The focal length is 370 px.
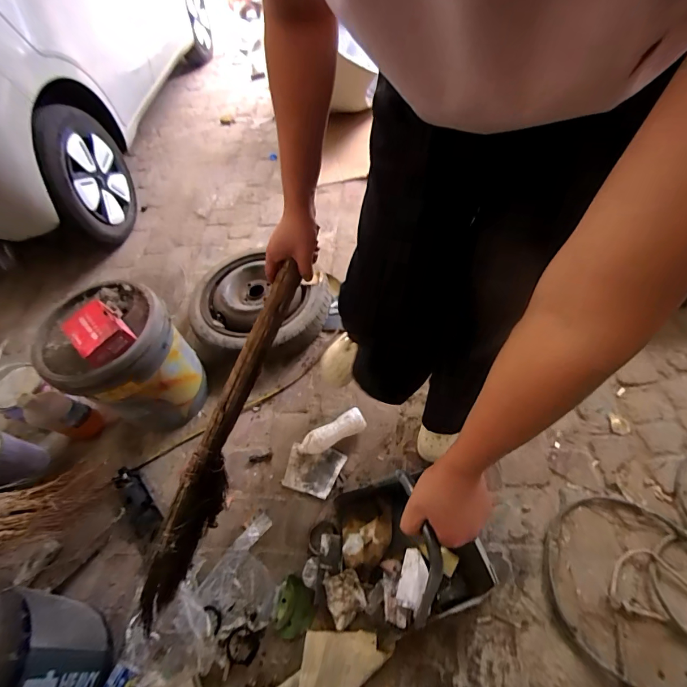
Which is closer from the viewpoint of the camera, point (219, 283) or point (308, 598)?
point (308, 598)

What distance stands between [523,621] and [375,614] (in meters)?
0.30

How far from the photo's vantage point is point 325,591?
815 millimetres

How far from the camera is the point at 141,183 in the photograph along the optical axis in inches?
71.68

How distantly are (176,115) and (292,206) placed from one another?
236.7 cm

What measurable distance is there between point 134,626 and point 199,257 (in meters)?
1.20

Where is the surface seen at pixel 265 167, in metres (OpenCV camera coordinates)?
(-0.395, -0.884, 1.879)

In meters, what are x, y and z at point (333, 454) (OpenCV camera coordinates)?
(-0.028, 0.299, 1.003)

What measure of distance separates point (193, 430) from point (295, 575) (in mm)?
487

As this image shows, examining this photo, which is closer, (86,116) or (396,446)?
(396,446)

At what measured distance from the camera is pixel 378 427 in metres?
1.05

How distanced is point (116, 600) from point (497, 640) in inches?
32.49

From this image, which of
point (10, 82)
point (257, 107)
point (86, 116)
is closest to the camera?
point (10, 82)

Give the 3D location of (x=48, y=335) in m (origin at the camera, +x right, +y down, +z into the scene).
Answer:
(-0.703, -0.018, 0.888)

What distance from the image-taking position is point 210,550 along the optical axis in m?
0.89

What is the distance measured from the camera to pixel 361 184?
160.3cm

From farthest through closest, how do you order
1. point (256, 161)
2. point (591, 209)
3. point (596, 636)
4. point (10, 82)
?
point (256, 161) → point (10, 82) → point (596, 636) → point (591, 209)

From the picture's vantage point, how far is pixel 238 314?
1.21m

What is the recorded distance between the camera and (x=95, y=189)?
1.46 m

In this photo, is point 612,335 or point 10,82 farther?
point 10,82

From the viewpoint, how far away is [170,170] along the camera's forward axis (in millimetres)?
1898

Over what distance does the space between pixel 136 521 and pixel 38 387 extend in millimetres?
472

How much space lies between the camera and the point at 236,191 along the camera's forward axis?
5.807 feet
